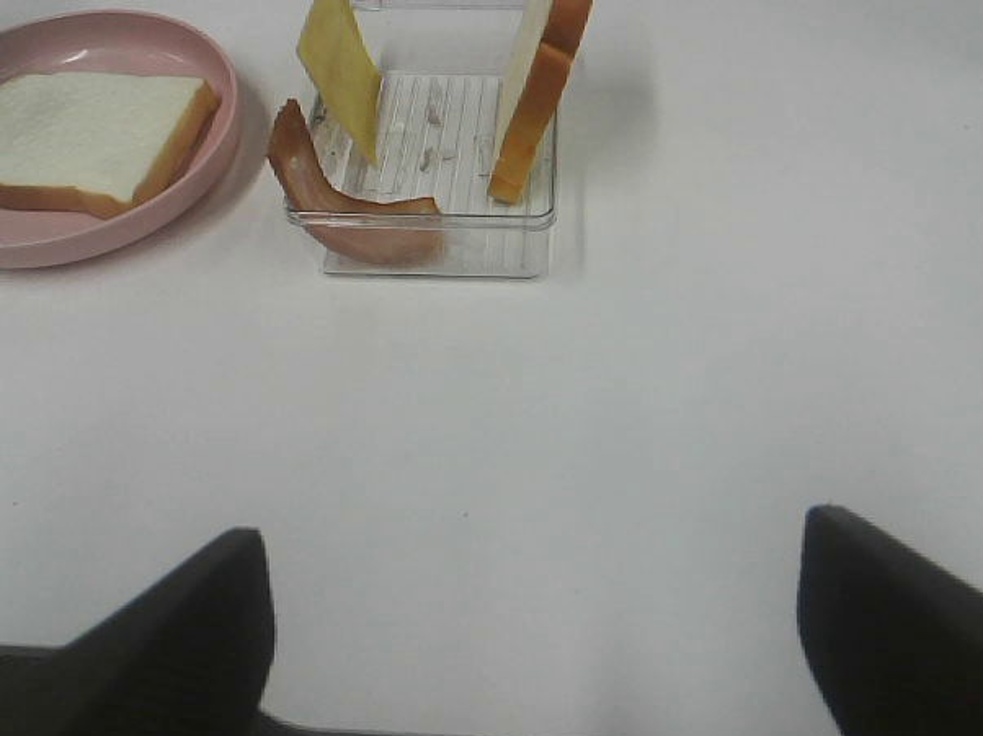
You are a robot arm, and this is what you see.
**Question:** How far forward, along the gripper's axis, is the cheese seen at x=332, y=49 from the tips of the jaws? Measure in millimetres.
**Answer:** 386 millimetres.

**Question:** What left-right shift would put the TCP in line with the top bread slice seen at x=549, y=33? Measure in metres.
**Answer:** 0.019 metres right.

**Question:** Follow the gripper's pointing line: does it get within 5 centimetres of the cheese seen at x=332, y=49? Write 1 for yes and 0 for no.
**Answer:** 0

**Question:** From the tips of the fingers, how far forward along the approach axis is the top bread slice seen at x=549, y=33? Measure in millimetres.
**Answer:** 303 millimetres.

